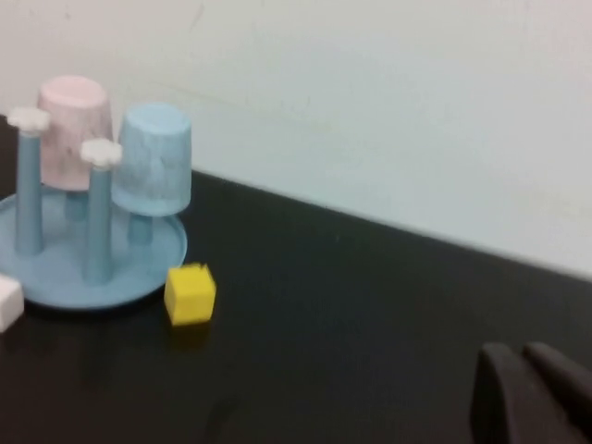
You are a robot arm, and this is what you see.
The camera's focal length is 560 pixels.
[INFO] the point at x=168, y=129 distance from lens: 39.2 centimetres.
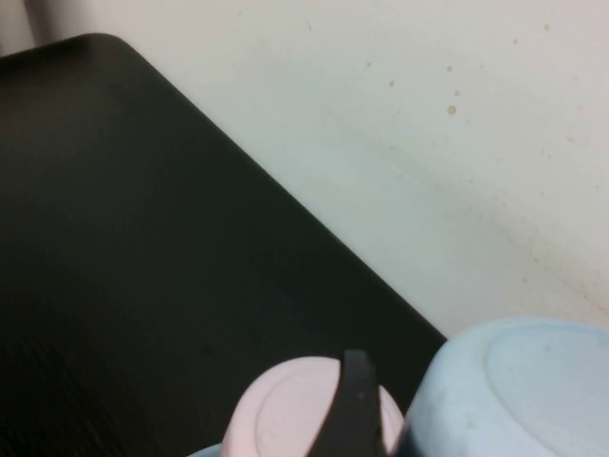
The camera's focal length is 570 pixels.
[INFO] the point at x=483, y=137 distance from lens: 28.3 centimetres.
